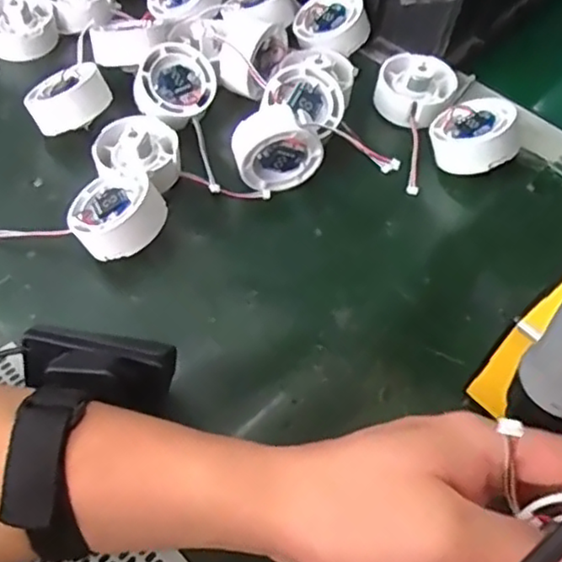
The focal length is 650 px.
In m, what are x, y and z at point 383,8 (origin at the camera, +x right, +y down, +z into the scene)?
(0.077, -0.206, 0.496)

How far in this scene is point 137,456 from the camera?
248mm

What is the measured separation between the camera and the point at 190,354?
348 mm

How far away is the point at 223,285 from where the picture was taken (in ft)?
1.265

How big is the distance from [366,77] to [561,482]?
35.1 cm

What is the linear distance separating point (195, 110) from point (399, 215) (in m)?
0.157

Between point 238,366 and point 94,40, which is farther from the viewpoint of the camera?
point 94,40

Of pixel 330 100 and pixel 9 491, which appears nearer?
pixel 9 491

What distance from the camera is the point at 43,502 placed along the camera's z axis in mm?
237

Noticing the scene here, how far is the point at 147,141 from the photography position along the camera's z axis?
0.412 meters

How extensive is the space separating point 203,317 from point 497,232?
7.74 inches

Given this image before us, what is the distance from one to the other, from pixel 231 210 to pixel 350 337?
0.391 ft

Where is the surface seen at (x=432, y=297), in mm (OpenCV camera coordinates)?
(89, 9, 391)

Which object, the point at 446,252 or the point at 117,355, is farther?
the point at 446,252

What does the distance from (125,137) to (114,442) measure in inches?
8.78

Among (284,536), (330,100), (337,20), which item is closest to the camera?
(284,536)

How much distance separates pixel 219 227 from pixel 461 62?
0.253 meters

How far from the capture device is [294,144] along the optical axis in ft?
1.334

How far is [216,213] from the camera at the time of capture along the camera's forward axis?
0.420 metres

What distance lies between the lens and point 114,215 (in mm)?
365

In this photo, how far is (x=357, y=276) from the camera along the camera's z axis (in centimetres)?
39.6

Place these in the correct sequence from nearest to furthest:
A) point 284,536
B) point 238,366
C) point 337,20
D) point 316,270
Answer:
1. point 284,536
2. point 238,366
3. point 316,270
4. point 337,20

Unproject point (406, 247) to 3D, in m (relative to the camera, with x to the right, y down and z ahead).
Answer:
(0.078, -0.021, 0.413)
